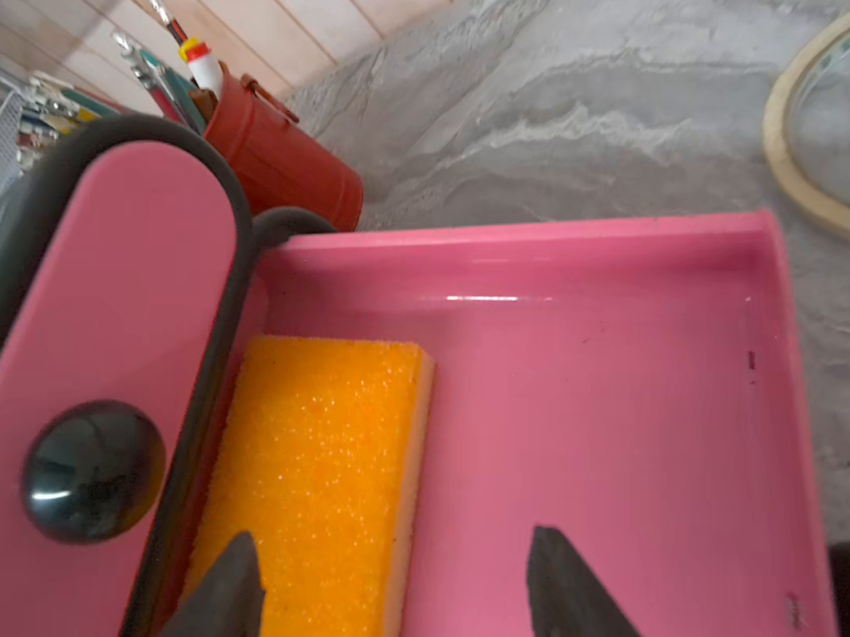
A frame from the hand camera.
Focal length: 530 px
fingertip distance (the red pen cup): 26.4 cm
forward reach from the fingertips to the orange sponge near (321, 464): 6.7 cm
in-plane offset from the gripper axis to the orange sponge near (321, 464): 2.7 cm left / 4.8 cm down
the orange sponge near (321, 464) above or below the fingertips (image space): above
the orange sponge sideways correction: 2.7 cm left
